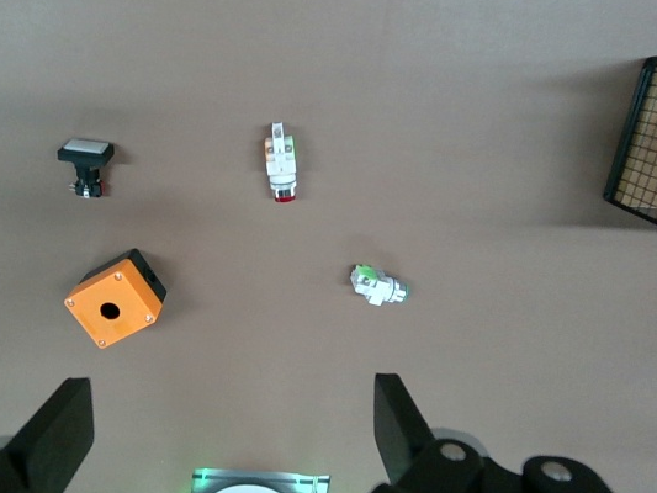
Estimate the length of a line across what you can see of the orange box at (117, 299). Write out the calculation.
Physical size ≈ 9.5 cm
Opposite edges: (82, 325), (154, 274)
Size in pixels = sqrt((154 - 82)^2 + (325 - 274)^2) = 88 px
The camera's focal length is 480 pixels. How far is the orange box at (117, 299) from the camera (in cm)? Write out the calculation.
Depth = focal length * physical size / size in pixels = 480 * 9.5 / 88 = 51.8 cm
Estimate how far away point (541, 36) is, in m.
0.48
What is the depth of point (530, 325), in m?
0.59
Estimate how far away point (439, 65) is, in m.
0.49
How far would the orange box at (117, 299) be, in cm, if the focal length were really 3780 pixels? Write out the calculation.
Depth = focal length * physical size / size in pixels = 3780 * 9.5 / 88 = 408.1 cm
